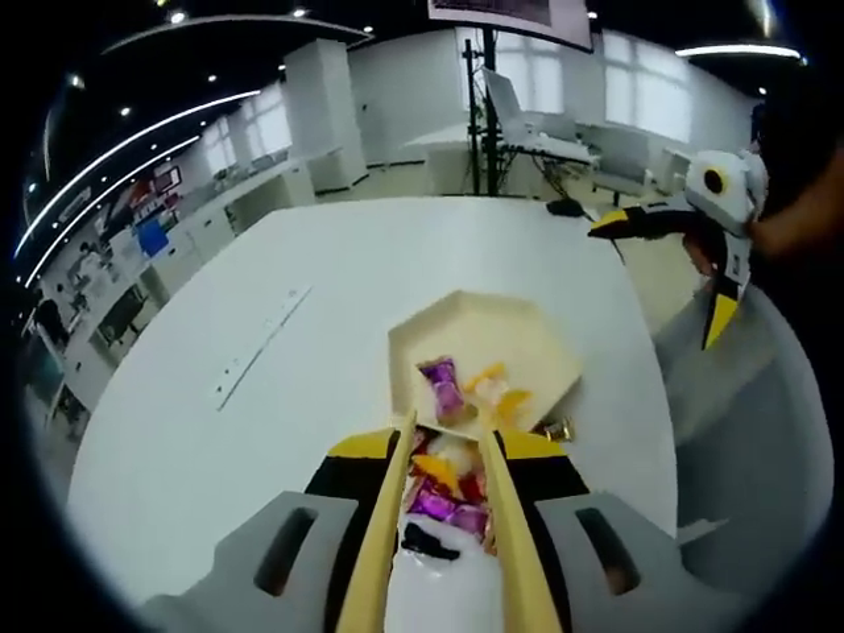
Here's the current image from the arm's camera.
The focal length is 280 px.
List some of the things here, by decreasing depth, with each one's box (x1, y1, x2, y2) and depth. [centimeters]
- office chair: [589, 127, 650, 207], 198.9 cm
- beige octagonal tray: [388, 290, 582, 438], 35.9 cm
- white plastic strip: [211, 286, 311, 411], 34.5 cm
- purple wrapped candy: [417, 356, 473, 426], 26.2 cm
- purple wrapped candy: [407, 480, 488, 542], 18.4 cm

